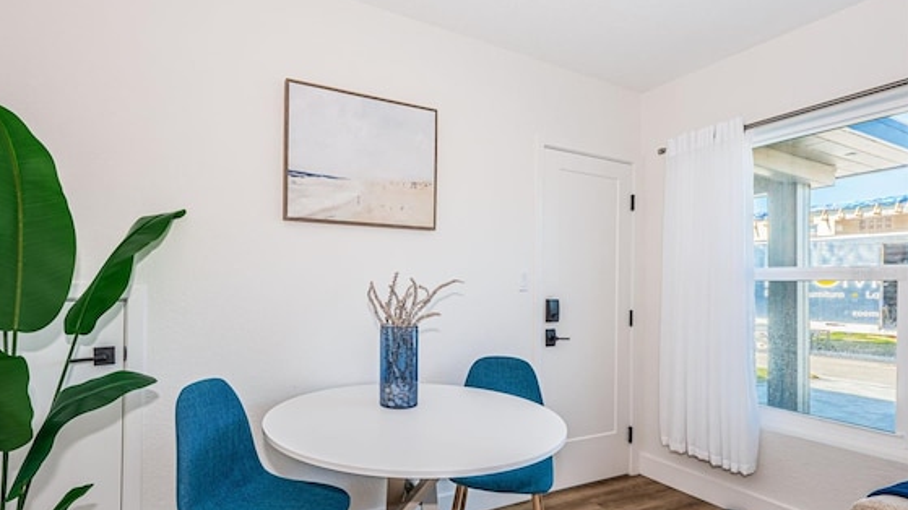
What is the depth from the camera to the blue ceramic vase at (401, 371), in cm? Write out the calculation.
Edges: (399, 326), (399, 409)
True span across the line of sight ≈ 32.8 cm
Apparent span = 409 − 326 = 83 px
Focal length ≈ 490 px
Distance = focal length × true span / apparent span = 490 × 32.8 / 83 = 193.6 cm
